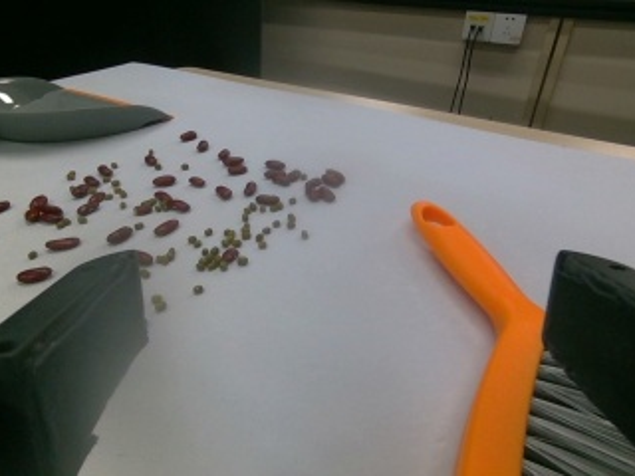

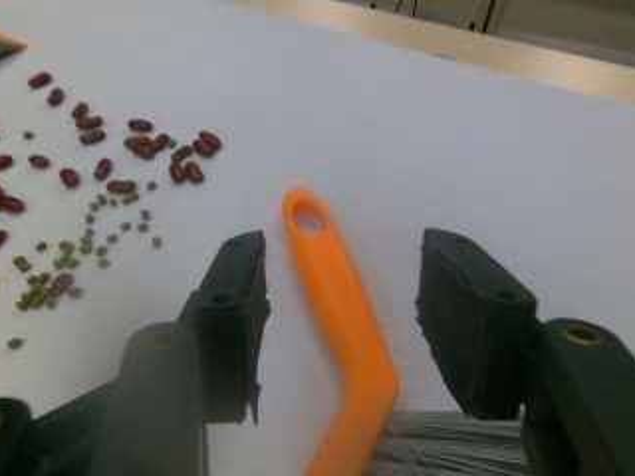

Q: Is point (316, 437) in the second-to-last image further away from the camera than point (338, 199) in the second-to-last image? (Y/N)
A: N
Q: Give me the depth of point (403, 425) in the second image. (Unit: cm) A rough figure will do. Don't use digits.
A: sixteen centimetres
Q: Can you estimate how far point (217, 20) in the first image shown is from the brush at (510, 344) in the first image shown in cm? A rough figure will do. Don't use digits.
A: one hundred twenty-eight centimetres
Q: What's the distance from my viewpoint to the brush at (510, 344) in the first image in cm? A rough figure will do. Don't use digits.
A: seventeen centimetres
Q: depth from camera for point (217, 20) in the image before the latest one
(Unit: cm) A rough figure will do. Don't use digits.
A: one hundred twenty-one centimetres
